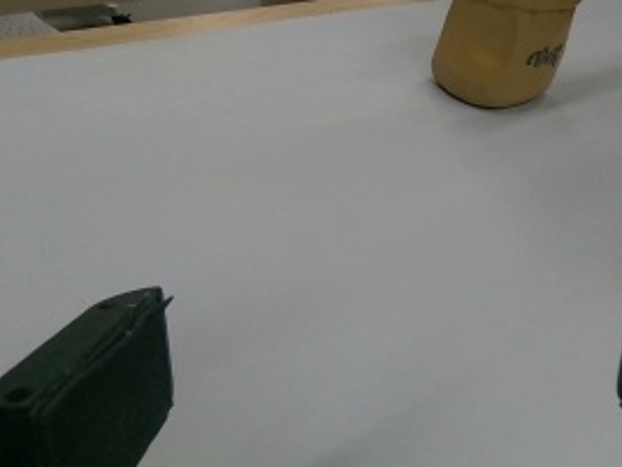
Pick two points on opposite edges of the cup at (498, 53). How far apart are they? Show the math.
Physical size ≈ 7.9 cm
Endpoints: (435, 53), (562, 53)
Size in pixels = 562 - 435 = 127 px
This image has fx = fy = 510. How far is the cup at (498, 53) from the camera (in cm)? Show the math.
Distance = focal length × physical size / size in pixels = 510 × 7.9 / 127 = 31.7 cm
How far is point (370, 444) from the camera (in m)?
0.153
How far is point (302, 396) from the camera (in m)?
0.163
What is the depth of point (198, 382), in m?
0.163
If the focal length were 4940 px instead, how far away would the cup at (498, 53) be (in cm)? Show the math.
Distance = focal length × physical size / size in pixels = 4940 × 7.9 / 127 = 307.3 cm
